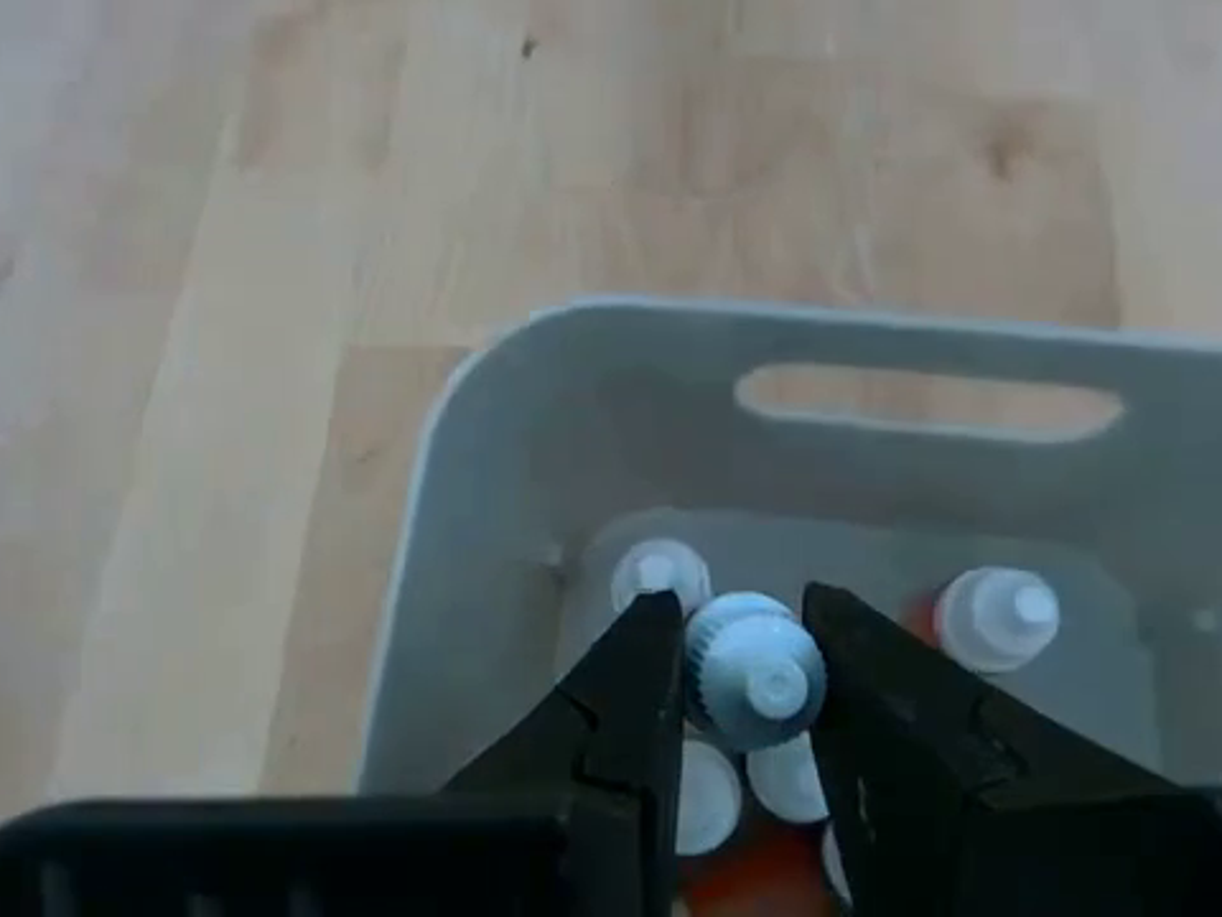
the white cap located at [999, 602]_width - 1.9 cm.
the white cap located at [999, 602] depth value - 14.1 cm.
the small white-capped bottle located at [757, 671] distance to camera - 8.4 cm.
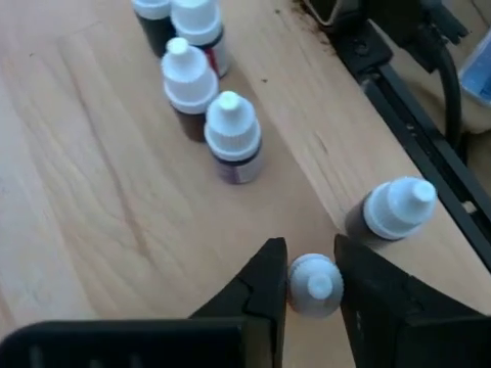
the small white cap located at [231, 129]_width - 1.6 cm.
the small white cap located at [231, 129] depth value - 9.7 cm.
